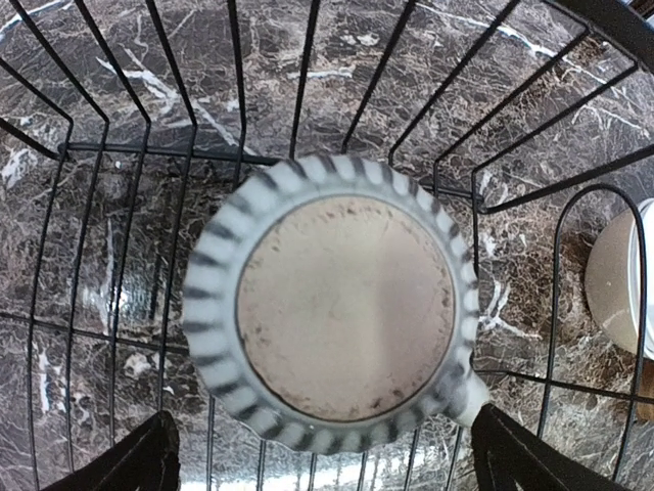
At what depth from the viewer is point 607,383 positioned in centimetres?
21.0

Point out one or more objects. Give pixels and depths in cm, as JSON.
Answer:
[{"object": "grey-striped mug", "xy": [341, 313], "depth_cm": 8.3}]

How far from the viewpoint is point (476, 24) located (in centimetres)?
23.9

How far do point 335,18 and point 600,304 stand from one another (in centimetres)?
27.8

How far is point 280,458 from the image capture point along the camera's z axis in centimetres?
17.2

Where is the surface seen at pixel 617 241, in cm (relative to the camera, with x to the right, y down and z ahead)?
(19.5, -0.3, 17.1)

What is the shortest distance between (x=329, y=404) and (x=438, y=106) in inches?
8.21

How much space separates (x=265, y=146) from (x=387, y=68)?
10.4cm

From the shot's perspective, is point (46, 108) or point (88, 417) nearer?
point (88, 417)

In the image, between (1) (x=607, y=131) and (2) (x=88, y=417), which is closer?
(2) (x=88, y=417)

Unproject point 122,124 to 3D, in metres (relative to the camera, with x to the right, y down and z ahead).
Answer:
(-0.122, -0.076, 0.186)

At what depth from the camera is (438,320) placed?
8.9 centimetres

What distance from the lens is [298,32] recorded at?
0.695ft

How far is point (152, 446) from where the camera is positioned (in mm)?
76

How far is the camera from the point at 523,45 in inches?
9.64

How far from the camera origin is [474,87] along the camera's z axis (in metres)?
0.23

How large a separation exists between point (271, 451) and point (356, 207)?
154mm

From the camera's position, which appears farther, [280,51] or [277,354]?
[280,51]
